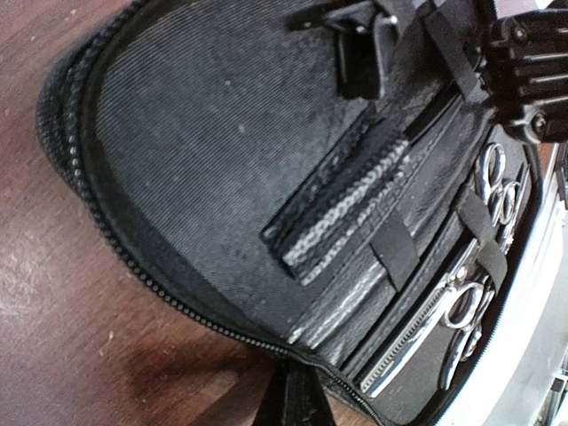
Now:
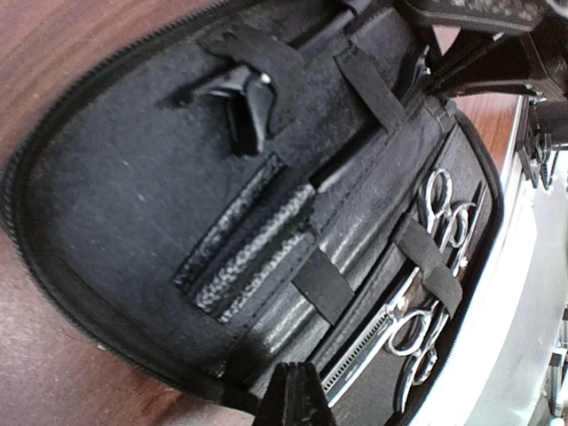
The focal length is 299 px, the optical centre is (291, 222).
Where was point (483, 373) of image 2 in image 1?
[503, 379]
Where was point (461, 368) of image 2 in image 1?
[489, 370]
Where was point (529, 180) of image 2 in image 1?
[562, 201]
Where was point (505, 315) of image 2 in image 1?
[529, 326]
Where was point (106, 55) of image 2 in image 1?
out of view
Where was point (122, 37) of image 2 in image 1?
out of view
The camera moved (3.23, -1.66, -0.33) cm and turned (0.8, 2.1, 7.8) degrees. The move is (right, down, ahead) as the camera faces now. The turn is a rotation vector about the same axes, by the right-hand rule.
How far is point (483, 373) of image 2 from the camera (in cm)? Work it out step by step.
Same point in image 1: (503, 379)
Lens distortion: too large to triangulate
Depth ≈ 21.4 cm
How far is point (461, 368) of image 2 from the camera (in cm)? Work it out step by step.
Same point in image 1: (489, 370)
Lens distortion: too large to triangulate
Depth ≈ 19.0 cm
